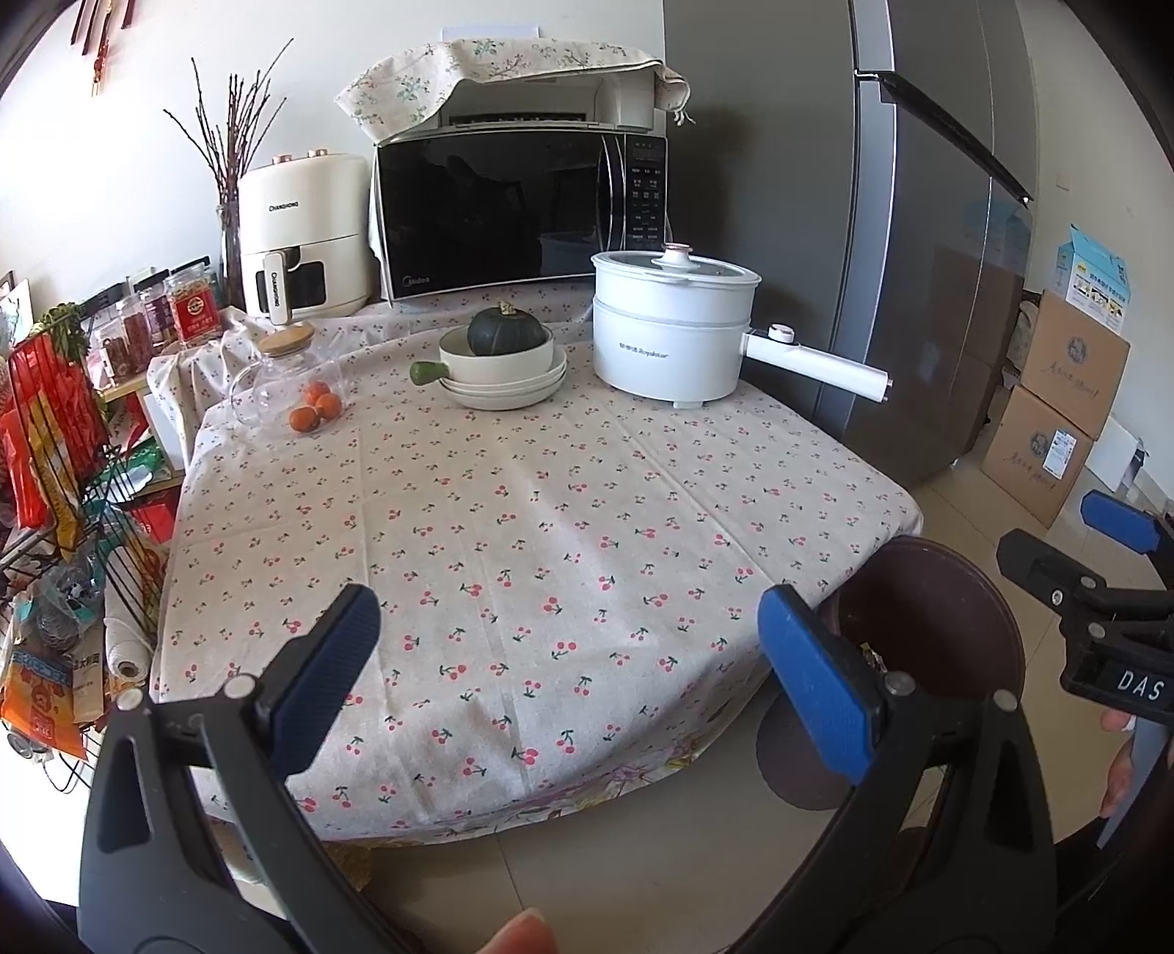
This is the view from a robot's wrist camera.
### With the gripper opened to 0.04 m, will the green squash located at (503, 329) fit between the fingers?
No.

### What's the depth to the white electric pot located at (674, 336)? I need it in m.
0.527

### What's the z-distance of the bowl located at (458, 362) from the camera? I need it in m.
0.533

